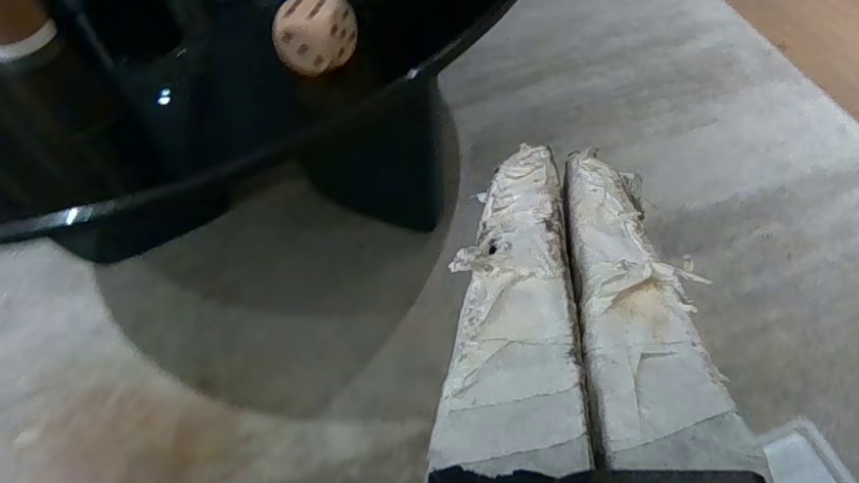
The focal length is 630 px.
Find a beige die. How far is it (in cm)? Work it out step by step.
Position in the image: (313, 23)
Opposite edges: (275, 47), (354, 15)
Size in pixels = √((354 − 275)² + (47 − 15)²) = 85 px
Real size ≈ 6.8 cm
Distance = focal length × real size ÷ size in pixels = 630 × 6.8 ÷ 85 = 50.4 cm
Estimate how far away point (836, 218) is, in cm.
90.0
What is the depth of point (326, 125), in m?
0.480
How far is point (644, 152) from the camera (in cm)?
102.1
